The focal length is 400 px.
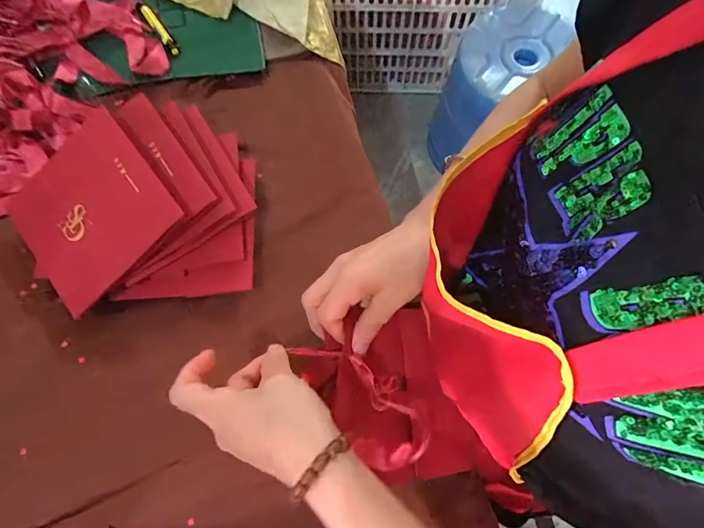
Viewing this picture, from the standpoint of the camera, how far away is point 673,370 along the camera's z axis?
0.152m

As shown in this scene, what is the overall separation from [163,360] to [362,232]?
0.755 ft

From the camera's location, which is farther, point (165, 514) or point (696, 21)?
point (165, 514)

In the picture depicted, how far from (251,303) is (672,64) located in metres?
0.356

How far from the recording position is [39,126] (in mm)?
423

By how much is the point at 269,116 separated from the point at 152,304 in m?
0.239

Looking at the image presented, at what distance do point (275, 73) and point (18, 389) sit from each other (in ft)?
1.348

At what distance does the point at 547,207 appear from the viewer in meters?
0.220

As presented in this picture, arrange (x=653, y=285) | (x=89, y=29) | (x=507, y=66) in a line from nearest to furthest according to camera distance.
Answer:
(x=653, y=285), (x=89, y=29), (x=507, y=66)

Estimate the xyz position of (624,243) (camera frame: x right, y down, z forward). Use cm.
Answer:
(12.3, -0.9, 17.8)

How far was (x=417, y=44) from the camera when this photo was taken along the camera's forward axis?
964mm

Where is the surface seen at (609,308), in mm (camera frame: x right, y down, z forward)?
(120, 21, 182)

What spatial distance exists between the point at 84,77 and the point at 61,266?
0.228m

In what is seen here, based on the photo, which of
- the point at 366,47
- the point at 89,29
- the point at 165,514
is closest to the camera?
the point at 165,514

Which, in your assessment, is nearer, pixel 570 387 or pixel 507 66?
pixel 570 387

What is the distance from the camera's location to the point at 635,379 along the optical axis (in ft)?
0.536

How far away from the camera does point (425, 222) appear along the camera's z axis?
0.305 m

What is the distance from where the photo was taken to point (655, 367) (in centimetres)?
15.8

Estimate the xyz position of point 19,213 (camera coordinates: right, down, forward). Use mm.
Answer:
(-319, -48, 394)

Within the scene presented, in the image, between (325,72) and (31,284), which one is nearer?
(31,284)

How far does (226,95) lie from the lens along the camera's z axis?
0.455 meters

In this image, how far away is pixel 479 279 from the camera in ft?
0.943

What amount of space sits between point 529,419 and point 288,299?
0.255 m
